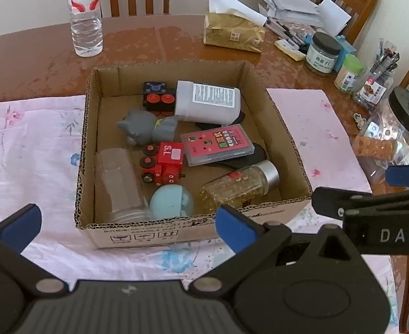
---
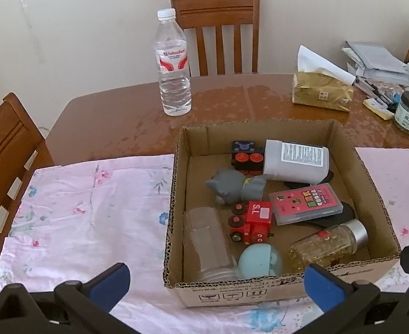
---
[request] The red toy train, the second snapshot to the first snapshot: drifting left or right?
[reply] left
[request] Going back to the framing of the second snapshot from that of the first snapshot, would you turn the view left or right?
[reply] left
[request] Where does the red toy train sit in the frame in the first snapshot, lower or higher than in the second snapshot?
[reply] higher
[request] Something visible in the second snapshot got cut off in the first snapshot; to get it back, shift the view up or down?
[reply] up
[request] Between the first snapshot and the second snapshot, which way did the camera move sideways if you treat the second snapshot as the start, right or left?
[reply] right
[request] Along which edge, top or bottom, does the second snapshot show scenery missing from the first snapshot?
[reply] top
